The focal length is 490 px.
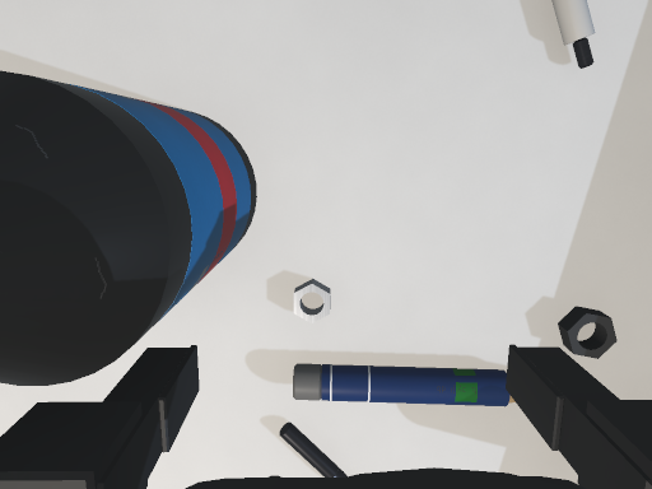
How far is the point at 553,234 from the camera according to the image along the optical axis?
0.214 meters

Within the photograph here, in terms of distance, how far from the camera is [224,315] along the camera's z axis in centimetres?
22.6

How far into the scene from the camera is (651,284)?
217 millimetres

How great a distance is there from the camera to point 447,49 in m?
0.200

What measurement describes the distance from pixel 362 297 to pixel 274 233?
0.049 meters

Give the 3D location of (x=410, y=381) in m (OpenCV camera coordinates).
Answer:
(0.037, 0.060, 0.215)

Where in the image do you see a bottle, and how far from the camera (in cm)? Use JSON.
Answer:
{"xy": [105, 222], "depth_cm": 9.3}

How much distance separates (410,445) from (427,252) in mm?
96

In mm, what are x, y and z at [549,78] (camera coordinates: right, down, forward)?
(92, -69, 201)

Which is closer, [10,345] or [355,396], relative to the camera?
[10,345]

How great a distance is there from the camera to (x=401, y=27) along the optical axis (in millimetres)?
199

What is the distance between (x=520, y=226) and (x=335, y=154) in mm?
87

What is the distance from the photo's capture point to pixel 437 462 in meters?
0.238

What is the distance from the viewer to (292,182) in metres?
0.213

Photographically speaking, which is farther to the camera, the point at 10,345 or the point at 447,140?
the point at 447,140

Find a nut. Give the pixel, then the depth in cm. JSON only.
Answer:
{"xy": [310, 312], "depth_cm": 21.9}

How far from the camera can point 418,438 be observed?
23.6 centimetres

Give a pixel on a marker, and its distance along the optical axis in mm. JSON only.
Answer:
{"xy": [400, 385], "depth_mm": 214}

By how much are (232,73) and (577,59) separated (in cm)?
14.0

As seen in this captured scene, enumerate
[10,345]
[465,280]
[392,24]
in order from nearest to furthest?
[10,345], [392,24], [465,280]

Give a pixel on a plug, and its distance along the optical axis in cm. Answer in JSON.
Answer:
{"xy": [576, 28], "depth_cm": 18.7}
